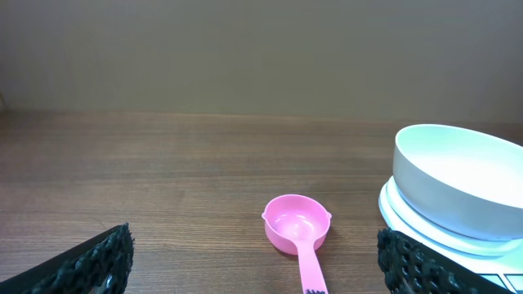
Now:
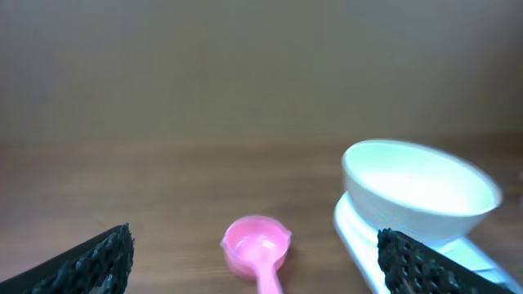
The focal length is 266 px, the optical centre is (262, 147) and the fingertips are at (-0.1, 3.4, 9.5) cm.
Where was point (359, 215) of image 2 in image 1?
[405, 201]
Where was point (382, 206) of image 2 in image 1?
[434, 192]
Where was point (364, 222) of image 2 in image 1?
[411, 208]
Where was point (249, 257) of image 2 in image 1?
[288, 234]
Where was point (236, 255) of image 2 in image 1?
[275, 231]
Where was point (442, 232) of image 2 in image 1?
[503, 225]
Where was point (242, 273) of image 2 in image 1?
[281, 249]
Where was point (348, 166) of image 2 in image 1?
[399, 148]
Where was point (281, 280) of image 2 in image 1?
[320, 260]
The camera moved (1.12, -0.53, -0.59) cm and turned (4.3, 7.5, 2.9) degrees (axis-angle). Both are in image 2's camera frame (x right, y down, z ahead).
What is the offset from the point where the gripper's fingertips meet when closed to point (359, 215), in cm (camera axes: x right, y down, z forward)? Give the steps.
Same point in image 1: (405, 201)
Lens distortion: small, but the parallax is too slight for a reliable depth
Estimated depth ≈ 32.3 cm
Right of the camera = (x − centre x) × depth ÷ focal length = (359 − 262) × 32.3 ÷ 266 = 11.8 cm
Down from the camera = (y − centre y) × depth ÷ focal length = (215 − 147) × 32.3 ÷ 266 = 8.3 cm
Offset = (right, down, depth) − fingertips = (11.8, 8.3, 32.3) − (-0.1, 3.4, 9.5) = (11.9, 4.9, 22.8) cm
Between the fingers? no
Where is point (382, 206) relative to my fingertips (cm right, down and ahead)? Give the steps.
Same point in image 1: (434, 192)
Lens distortion: small, but the parallax is too slight for a reliable depth
Estimated depth ≈ 28.2 cm
Right of the camera ≈ 12.9 cm
Down from the camera ≈ 6.3 cm
Offset = (right, down, depth) − fingertips = (12.9, 6.3, 28.2) − (-0.1, 3.4, 9.5) = (13.0, 2.9, 18.7) cm
Between the fingers? no
